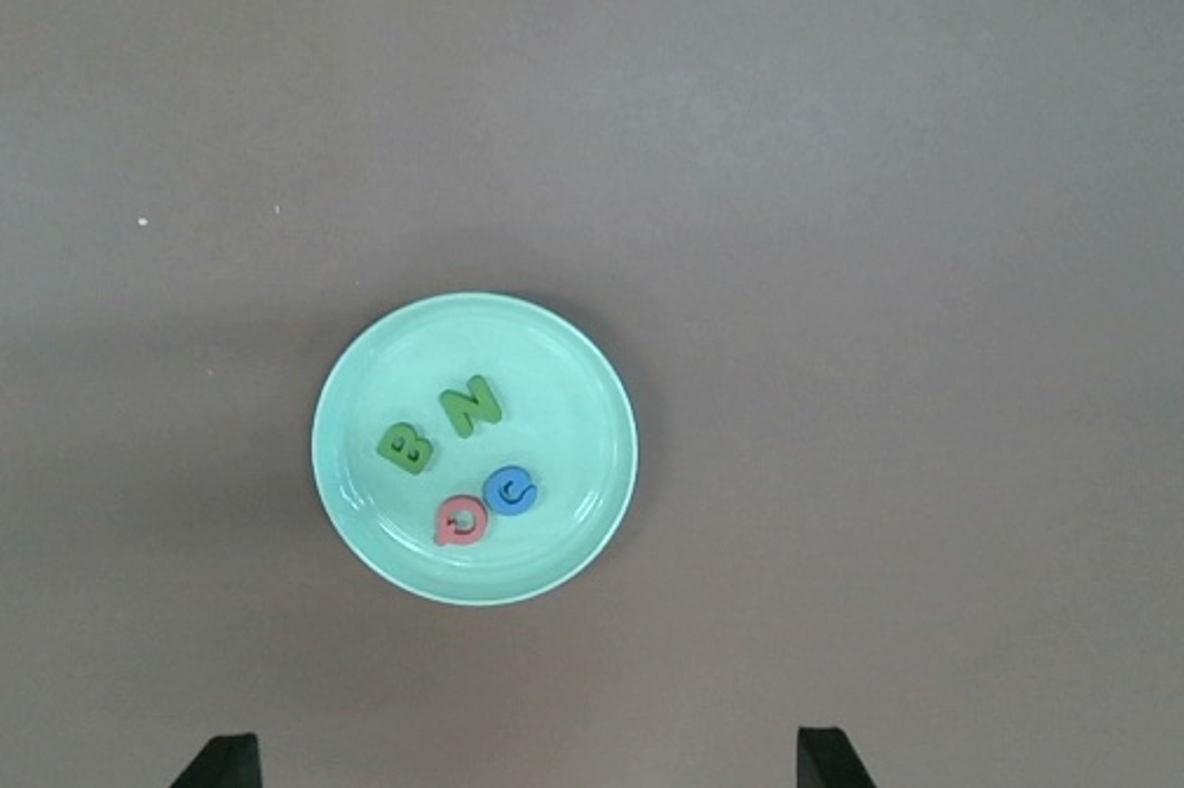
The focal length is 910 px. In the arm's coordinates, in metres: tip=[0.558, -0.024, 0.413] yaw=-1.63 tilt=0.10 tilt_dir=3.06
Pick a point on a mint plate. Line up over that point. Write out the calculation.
Mint plate: at (538, 378)
Where the gripper would land: (566, 368)
Gap right in the picture ≈ -0.018 m
Gap up in the picture ≈ -0.006 m
Picture right, in the arm's axes = (cos(yaw), sin(yaw)) = (cos(-1.63), sin(-1.63)) = (-0.059, -0.998)
Picture up, in the arm's axes = (-sin(yaw), cos(yaw)) = (0.998, -0.059)
Move = gap right · picture right + gap up · picture up = -0.018 · (-0.059, -0.998) + (-0.006) · (0.998, -0.059) = (-0.005, 0.018) m
New position = tip + move = (0.558, -0.024) + (-0.005, 0.018) = (0.553, -0.006) m
Distance to move = √((-0.005)² + 0.018²) = 0.019 m
Lined up to begin with (within 0.02 m)? 0.019 < 0.02, so yes
